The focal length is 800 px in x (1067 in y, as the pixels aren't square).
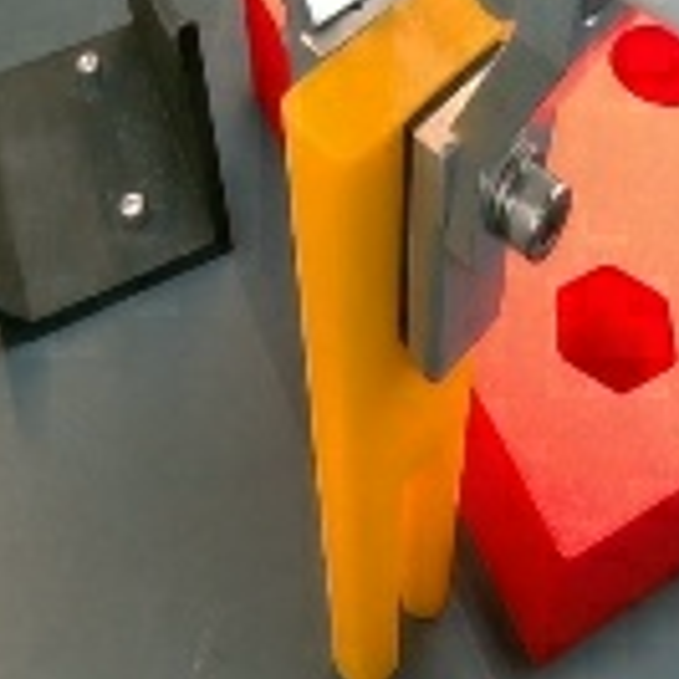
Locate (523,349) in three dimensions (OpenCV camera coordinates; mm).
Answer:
(51, 2, 219)

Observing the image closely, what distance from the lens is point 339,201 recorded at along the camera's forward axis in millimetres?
128

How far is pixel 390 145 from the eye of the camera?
0.412 ft

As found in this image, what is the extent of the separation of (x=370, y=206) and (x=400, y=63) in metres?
0.018

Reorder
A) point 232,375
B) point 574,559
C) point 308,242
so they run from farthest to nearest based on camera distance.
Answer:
point 232,375 > point 574,559 > point 308,242

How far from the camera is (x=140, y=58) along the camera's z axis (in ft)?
1.202

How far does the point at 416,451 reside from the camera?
0.604 ft

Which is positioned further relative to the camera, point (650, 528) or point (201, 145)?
point (201, 145)

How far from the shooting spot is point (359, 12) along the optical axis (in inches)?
5.42

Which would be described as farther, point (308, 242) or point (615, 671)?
point (615, 671)

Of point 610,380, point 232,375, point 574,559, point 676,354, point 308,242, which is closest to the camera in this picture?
point 308,242

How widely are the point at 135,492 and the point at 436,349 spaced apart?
5.95 inches

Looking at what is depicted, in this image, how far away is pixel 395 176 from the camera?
130 millimetres

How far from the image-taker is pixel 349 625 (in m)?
0.209

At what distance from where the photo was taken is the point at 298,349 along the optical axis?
0.289m

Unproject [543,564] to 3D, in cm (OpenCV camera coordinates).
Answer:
(5.2, 4.3, 19.9)

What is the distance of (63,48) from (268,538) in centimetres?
21.5

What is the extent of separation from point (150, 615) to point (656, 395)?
0.154 metres

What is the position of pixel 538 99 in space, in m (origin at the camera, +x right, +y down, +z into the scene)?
(0.027, -0.025, 0.111)

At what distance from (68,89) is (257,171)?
92 millimetres

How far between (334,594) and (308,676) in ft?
0.107

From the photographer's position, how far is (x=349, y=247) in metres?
0.134

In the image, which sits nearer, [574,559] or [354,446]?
[354,446]
